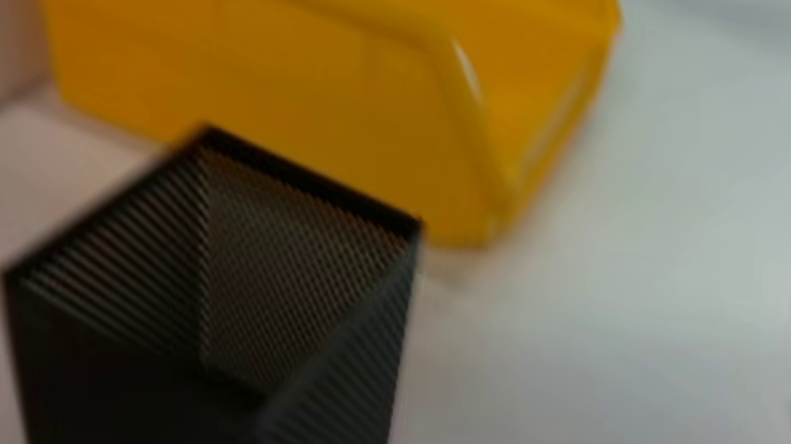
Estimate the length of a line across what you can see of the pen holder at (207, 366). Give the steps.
Real size ≈ 9.5 cm
Edge pixels: (7, 322), (407, 322)
Apparent size = 407 − 7 = 400 px
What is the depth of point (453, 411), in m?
0.344
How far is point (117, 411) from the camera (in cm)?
23.0
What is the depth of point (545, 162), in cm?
40.6
